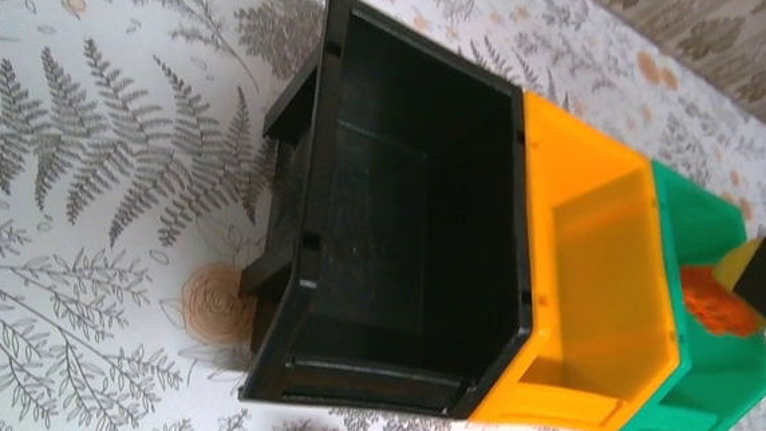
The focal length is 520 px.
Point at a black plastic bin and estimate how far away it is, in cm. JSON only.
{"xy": [389, 280], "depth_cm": 30.1}
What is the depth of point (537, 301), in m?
0.251
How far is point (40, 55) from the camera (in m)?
0.233
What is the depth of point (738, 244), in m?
0.396
